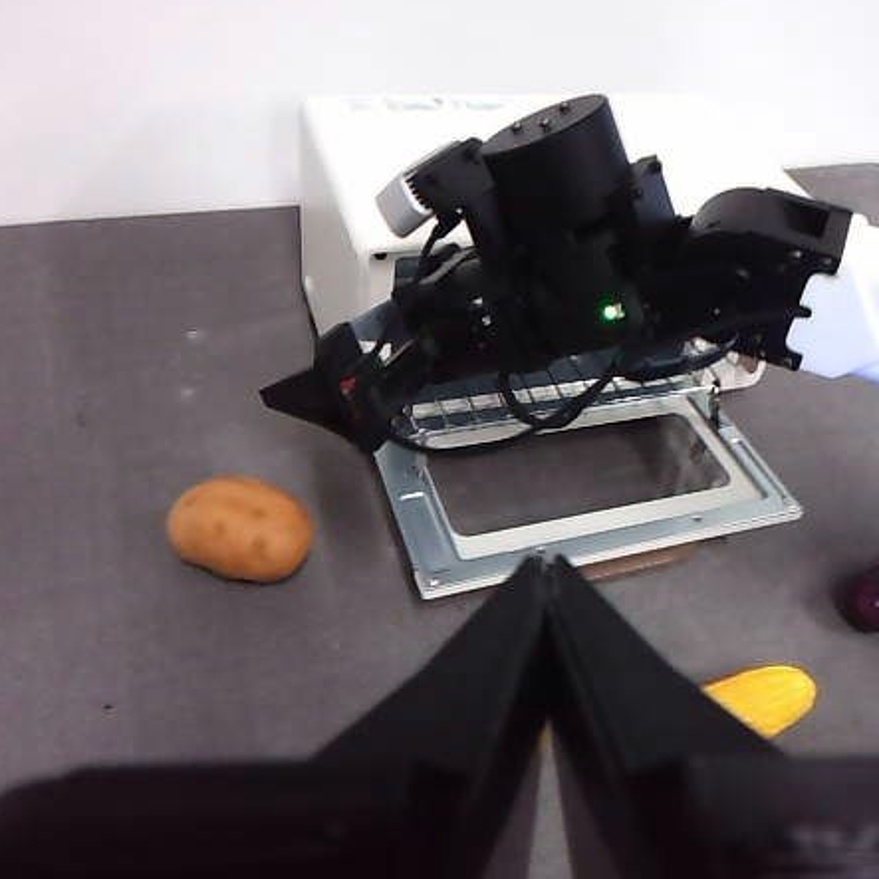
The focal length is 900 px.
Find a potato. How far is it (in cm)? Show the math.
Location: (243, 526)
Edges: (175, 500), (306, 556)
Size in pixels = √((306 - 175)² + (556 - 500)²) = 142 px
Actual size ≈ 9.0 cm
Depth = focal length × actual size / size in pixels = 900 × 9.0 / 142 = 57.0 cm
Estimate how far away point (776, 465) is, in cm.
76.1
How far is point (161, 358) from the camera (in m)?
0.74
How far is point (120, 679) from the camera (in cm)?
53.8
